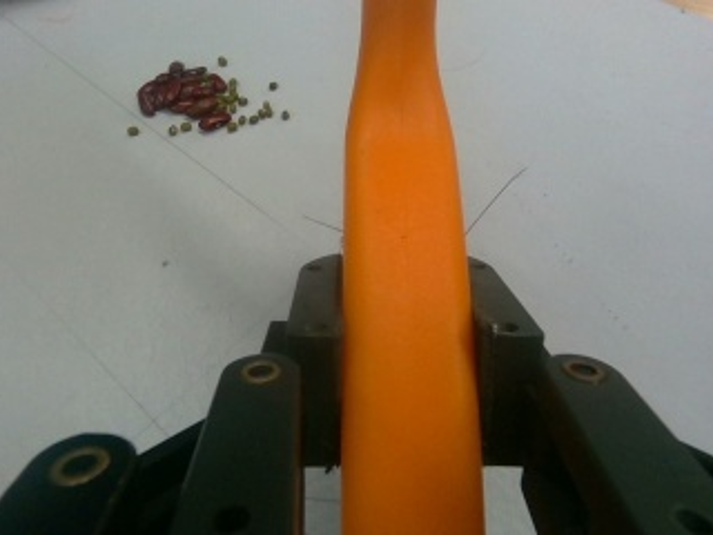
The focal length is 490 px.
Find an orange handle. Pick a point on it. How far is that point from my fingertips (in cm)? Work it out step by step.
Where the fingertips would meet: pixel (387, 295), depth ≈ 11.2 cm
Orange handle: pixel (411, 388), depth ≈ 7.8 cm
Ahead = object depth - fingertip depth = 7.8 - 11.2 = -3.4 cm
Right of the fingertips ≈ 0.1 cm
Down from the fingertips ≈ 1.3 cm
Distance = √(ahead² + right² + down²) = √((-3.4)² + 0.1² + 1.3²) = 3.6 cm
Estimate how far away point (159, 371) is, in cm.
18.4
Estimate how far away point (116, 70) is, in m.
0.27
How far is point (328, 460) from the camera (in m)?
0.08
